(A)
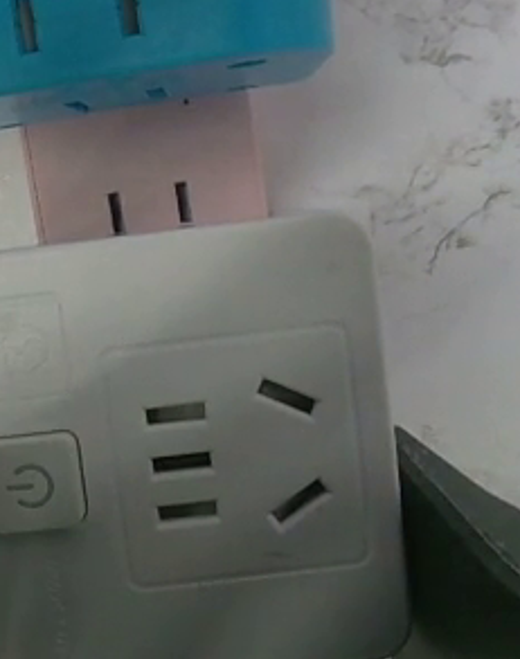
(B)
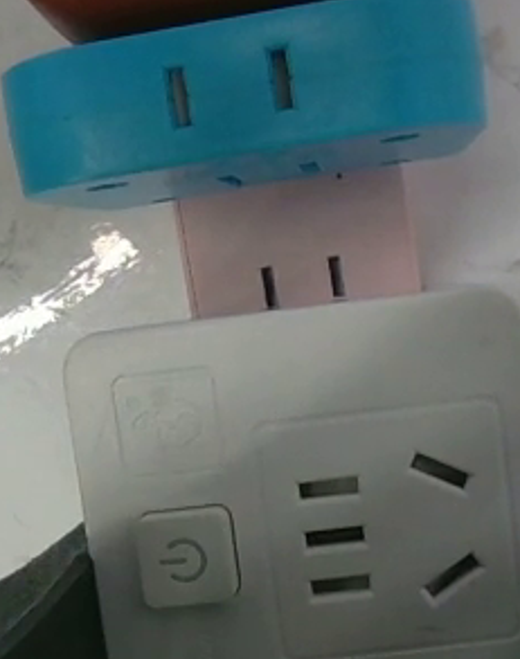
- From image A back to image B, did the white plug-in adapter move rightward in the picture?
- Yes.
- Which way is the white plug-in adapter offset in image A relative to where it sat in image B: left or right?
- Left.
